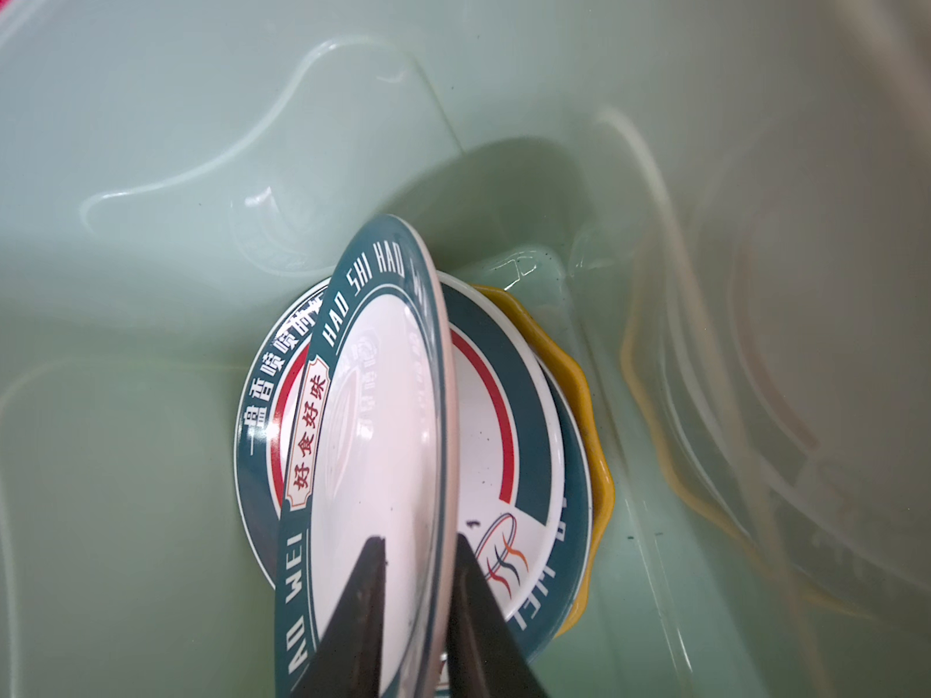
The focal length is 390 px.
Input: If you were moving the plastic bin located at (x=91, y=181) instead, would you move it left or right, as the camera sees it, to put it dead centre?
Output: right
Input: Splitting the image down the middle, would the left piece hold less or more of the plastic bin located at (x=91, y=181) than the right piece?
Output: more
